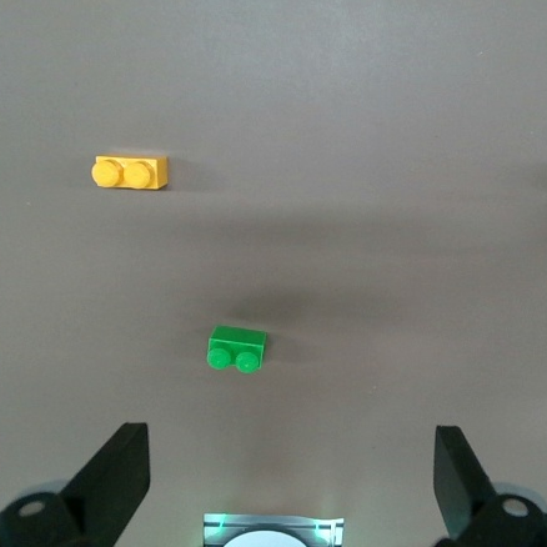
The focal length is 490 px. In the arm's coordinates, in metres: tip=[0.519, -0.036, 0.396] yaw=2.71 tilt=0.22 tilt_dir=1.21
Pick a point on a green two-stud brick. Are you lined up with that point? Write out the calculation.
Green two-stud brick: pixel (234, 346)
Going straight down, the gripper lands at: (309, 200)
Error right in the image ≈ -0.090 m
Error up in the image ≈ -0.157 m
Image right, in the arm's axes = (cos(yaw), sin(yaw)) = (cos(2.71), sin(2.71)) = (-0.908, 0.418)
Image up, in the arm's axes = (-sin(yaw), cos(yaw)) = (-0.418, -0.908)
Move = error right * image right + error up * image up = -0.090 * (-0.908, 0.418) + (-0.157) * (-0.418, -0.908) = (0.147, 0.105) m
Goal = tip + move = (0.519, -0.036) + (0.147, 0.105) = (0.666, 0.069) m
Length of the move = sqrt(0.147^2 + 0.105^2) = 0.181 m
Lined up (within 0.02 m)? 0.181 >= 0.02, so no
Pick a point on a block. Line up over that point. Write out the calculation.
Block: pixel (114, 171)
Going straight down, the gripper lands at: (309, 200)
Error right in the image ≈ -0.194 m
Error up in the image ≈ 0.044 m
Image right, in the arm's axes = (cos(yaw), sin(yaw)) = (cos(2.71), sin(2.71)) = (-0.908, 0.418)
Image up, in the arm's axes = (-sin(yaw), cos(yaw)) = (-0.418, -0.908)
Move = error right * image right + error up * image up = -0.194 * (-0.908, 0.418) + 0.044 * (-0.418, -0.908) = (0.158, -0.121) m
Goal = tip + move = (0.519, -0.036) + (0.158, -0.121) = (0.677, -0.157) m
Length of the move = sqrt(0.158^2 + (-0.121)^2) = 0.199 m
Already lined up (within 0.02 m)? 0.199 >= 0.02, so no
